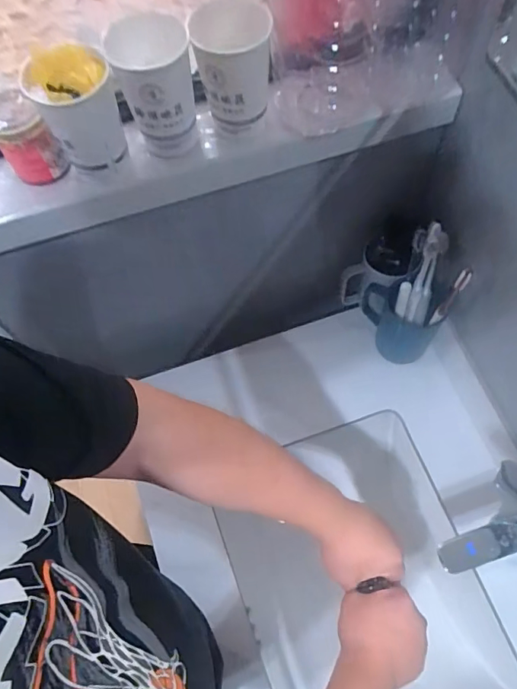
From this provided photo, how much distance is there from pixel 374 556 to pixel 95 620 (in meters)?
0.28

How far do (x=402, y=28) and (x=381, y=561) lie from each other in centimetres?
49.9

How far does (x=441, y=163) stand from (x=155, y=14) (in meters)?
0.34

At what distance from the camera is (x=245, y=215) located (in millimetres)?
588

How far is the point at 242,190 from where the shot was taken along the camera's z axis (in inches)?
21.43

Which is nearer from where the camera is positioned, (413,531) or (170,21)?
(170,21)

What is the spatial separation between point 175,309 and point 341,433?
12.73 inches

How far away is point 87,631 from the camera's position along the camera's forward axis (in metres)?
0.26

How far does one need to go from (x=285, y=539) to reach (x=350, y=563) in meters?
0.26

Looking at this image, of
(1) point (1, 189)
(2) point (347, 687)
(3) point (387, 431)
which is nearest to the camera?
(2) point (347, 687)

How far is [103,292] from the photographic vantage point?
2.255 feet

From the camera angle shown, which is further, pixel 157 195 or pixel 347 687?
pixel 157 195

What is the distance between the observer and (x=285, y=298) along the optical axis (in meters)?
0.77

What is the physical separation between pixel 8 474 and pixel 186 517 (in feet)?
1.24

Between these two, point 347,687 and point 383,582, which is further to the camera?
point 383,582

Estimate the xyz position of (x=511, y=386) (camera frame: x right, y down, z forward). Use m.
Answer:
(0.346, 0.064, 0.599)

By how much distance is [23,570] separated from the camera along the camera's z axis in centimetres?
24.1

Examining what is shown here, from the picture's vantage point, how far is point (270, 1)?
18.15 inches

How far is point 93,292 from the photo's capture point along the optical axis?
68.3 centimetres

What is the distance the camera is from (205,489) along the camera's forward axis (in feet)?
1.24

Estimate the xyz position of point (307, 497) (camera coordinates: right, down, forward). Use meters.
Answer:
(0.047, 0.148, 0.404)

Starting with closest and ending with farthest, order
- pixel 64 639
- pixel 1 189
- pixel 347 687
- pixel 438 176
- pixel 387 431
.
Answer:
pixel 64 639 → pixel 347 687 → pixel 1 189 → pixel 438 176 → pixel 387 431

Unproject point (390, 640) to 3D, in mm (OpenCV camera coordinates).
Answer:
(124, 277, 366)
